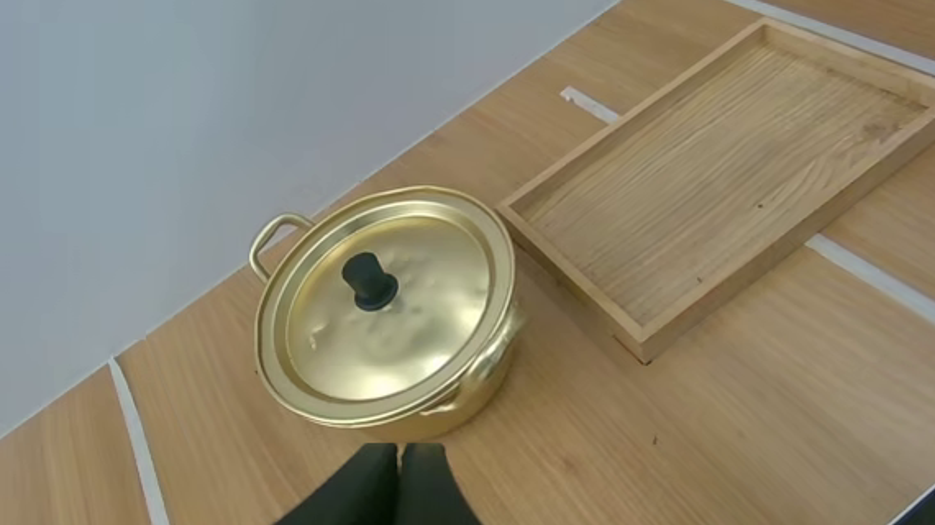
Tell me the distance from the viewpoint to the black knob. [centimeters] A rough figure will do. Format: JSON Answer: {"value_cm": 36}
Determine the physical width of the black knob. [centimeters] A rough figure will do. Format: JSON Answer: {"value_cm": 3}
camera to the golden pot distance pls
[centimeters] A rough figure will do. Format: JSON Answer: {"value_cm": 37}
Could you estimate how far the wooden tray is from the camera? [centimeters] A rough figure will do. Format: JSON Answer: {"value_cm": 39}
